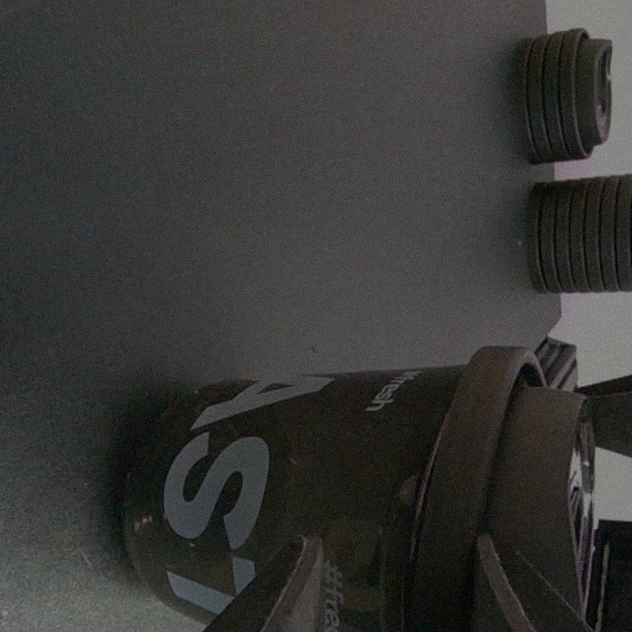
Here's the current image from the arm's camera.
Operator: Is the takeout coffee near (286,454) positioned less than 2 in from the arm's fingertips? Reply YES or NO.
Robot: YES
